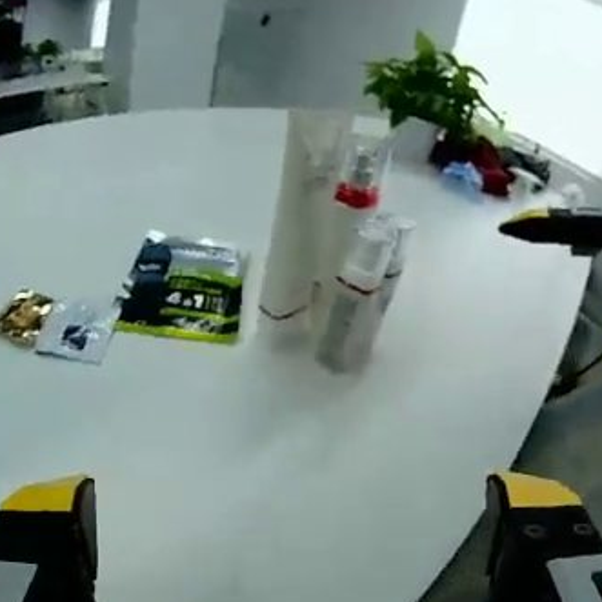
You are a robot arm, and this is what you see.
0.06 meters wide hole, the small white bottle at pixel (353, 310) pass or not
Yes
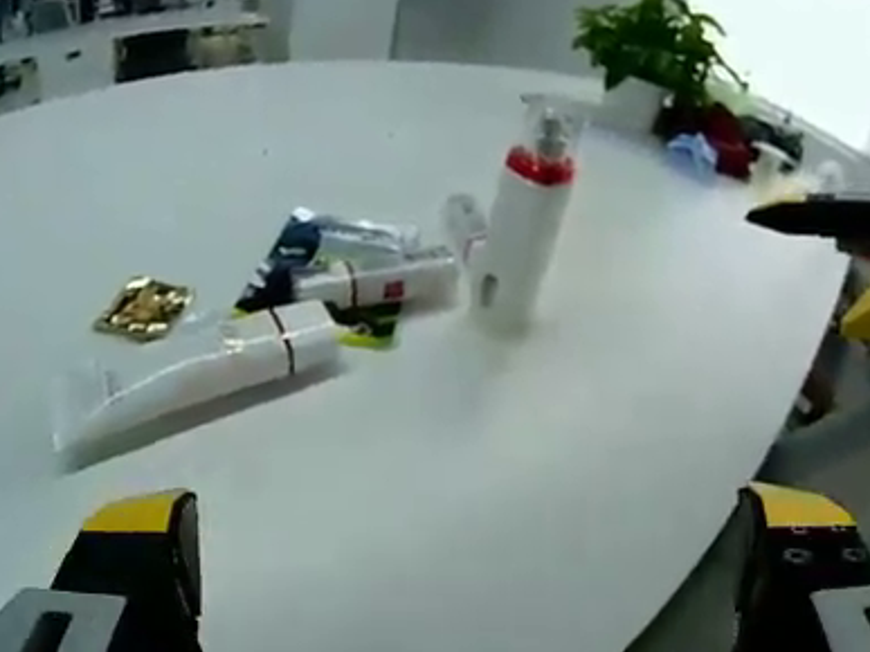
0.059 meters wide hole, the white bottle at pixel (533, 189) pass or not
Yes
